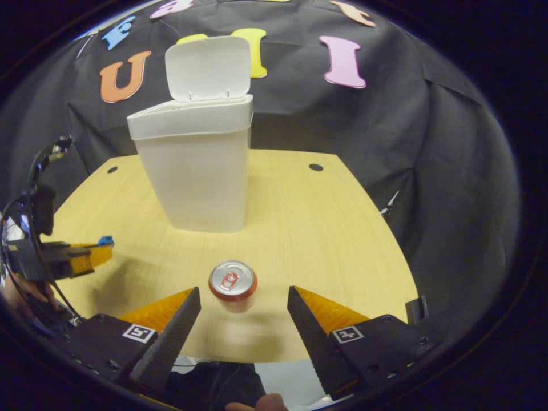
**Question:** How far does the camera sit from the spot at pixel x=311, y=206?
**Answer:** 0.481 metres

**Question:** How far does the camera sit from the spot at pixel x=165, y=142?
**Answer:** 0.221 metres

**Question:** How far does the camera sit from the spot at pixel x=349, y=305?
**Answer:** 0.270 metres

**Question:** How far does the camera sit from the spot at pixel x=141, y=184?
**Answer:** 0.485 metres

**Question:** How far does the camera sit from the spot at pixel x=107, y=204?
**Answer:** 0.391 metres

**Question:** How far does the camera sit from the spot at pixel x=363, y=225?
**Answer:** 0.439 metres

